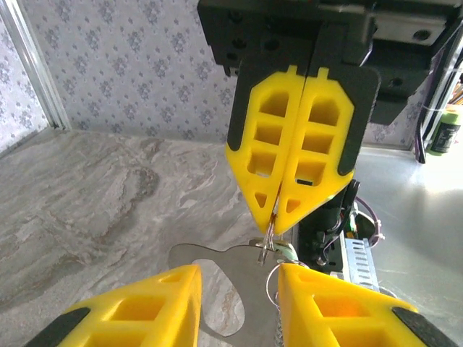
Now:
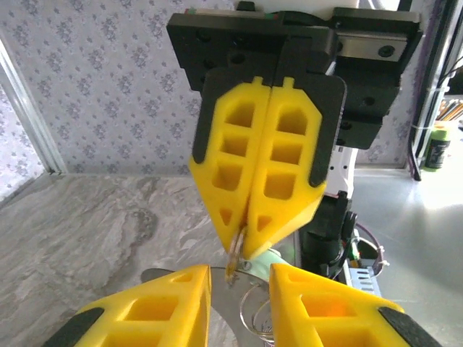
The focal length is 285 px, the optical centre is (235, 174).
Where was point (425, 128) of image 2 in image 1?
[436, 110]
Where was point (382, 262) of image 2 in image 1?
[378, 235]
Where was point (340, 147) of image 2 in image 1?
hidden
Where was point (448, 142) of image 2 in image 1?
[457, 127]
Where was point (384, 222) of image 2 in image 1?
[384, 199]
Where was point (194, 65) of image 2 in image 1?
moved
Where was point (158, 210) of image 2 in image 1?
[160, 169]
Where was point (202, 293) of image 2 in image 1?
on the gripper
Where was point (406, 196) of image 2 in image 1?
[408, 177]
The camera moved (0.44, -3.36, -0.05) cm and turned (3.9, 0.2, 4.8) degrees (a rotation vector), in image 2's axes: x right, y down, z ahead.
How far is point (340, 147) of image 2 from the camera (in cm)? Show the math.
In image 1: hidden, so can't triangulate
Depth: about 40.5 cm
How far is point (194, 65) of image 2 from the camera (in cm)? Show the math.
In image 1: it moved, so can't triangulate
Depth: about 13.5 cm
